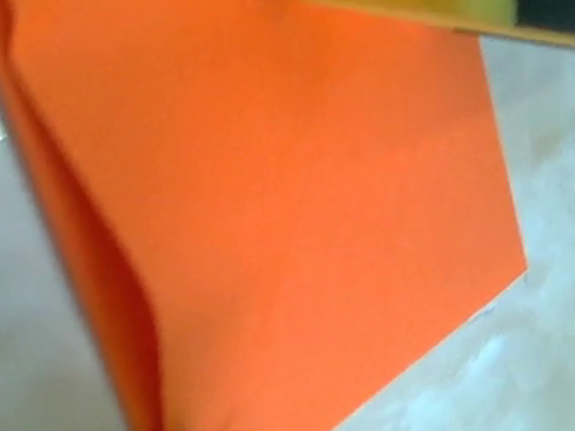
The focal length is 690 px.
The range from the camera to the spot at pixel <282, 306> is 10.6 centimeters.
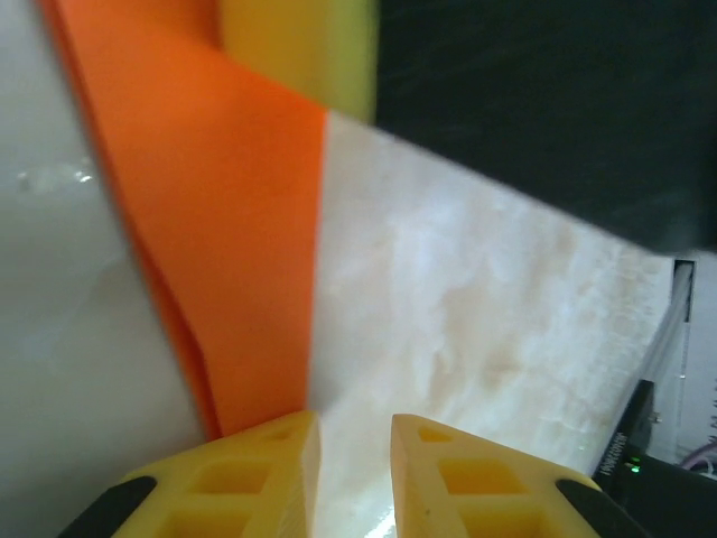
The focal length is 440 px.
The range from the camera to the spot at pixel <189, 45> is 6.8 centimeters.
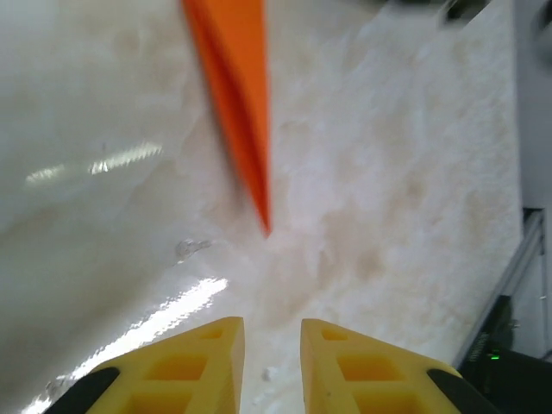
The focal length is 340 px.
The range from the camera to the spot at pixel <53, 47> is 9.0 centimeters.
